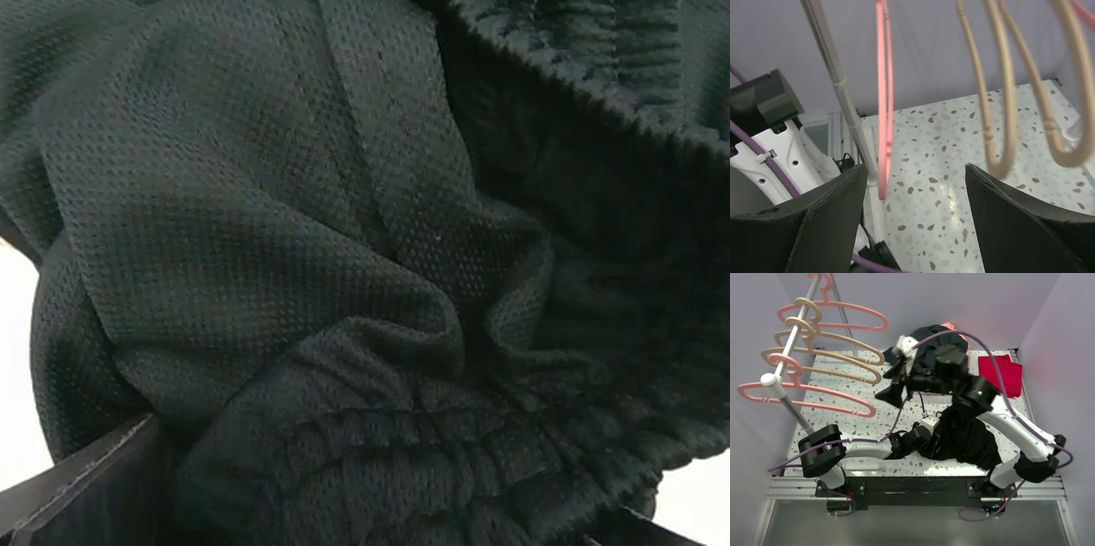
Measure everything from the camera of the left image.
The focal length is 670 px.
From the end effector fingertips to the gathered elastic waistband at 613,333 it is 0.07 m.
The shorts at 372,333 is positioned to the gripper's right.
